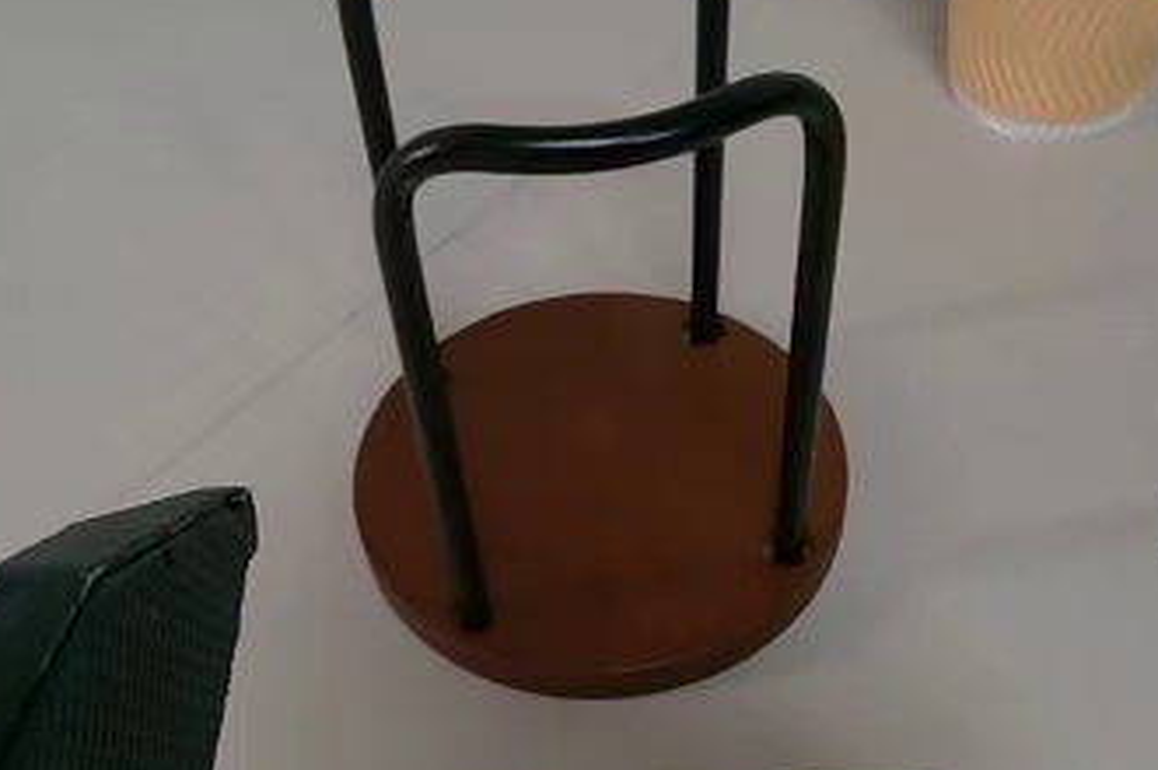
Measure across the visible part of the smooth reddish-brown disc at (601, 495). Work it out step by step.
Physical size ≈ 10.3 cm
Edges: (355, 495), (844, 495)
Size in the image = 844 − 355 = 489 px
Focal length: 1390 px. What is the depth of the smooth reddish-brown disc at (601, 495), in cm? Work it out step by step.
Distance from the camera = focal length × physical size ÷ size in the image = 1390 × 10.3 ÷ 489 = 29.3 cm
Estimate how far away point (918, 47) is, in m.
0.405
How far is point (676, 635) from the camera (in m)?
0.267
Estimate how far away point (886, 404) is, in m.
0.316
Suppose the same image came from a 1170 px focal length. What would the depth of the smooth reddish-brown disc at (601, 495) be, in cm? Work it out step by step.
Distance from the camera = focal length × physical size ÷ size in the image = 1170 × 10.3 ÷ 489 = 24.6 cm
